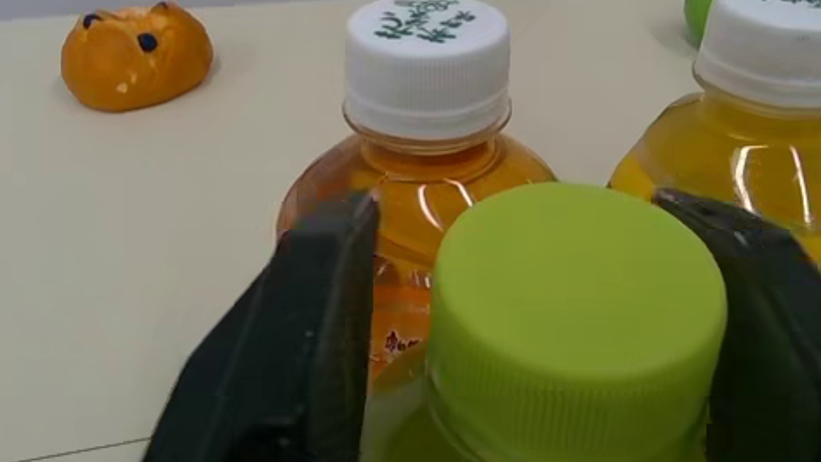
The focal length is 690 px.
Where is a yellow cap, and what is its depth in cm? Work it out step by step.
Pixel: (578, 323)
Edge pixels: (431, 327), (716, 359)
Size in pixels = √((716 − 431)² + (359 − 327)²) = 287 px
Actual size ≈ 2.9 cm
Depth = focal length × actual size / size in pixels = 690 × 2.9 / 287 = 7.0 cm
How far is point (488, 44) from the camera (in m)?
0.121
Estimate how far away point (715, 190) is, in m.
0.137
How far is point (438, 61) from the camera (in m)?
0.115
